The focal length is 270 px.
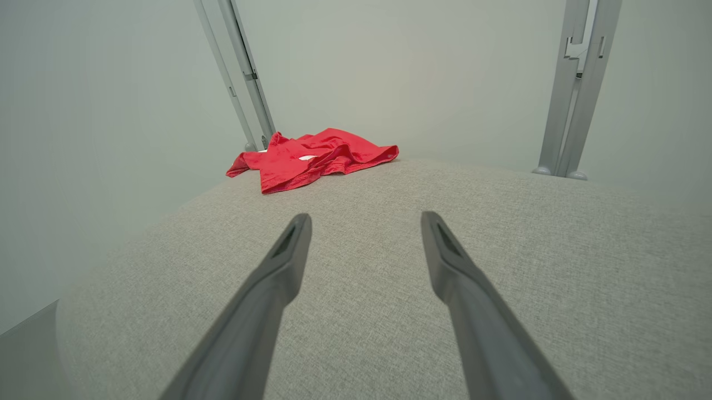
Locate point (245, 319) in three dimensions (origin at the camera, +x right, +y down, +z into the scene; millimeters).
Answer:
(-26, 28, 64)

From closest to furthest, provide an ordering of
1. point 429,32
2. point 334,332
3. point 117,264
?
point 334,332, point 117,264, point 429,32

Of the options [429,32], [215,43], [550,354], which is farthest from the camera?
[215,43]

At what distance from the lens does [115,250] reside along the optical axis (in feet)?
1.30

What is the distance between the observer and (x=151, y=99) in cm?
82.9

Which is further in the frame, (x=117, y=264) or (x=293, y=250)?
(x=117, y=264)

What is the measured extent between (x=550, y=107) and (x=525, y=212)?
0.40 metres

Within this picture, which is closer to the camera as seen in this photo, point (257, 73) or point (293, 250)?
point (293, 250)

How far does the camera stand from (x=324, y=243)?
0.30 meters

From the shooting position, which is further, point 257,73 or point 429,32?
point 257,73

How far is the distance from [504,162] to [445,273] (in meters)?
0.68

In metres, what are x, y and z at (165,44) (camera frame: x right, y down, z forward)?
(-0.589, -0.480, 0.825)

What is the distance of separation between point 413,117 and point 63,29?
0.93m

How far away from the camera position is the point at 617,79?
0.47m

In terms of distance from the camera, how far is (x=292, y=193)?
0.41m

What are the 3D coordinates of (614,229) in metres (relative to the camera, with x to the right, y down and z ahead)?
(0.243, 0.028, 0.248)

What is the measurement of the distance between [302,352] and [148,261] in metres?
0.27

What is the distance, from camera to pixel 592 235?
24.4cm

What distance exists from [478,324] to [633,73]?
646mm

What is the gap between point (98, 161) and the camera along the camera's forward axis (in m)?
0.76

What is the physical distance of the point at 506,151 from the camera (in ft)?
2.13

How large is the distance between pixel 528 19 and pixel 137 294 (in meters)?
0.76

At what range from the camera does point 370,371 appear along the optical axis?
18.3 cm
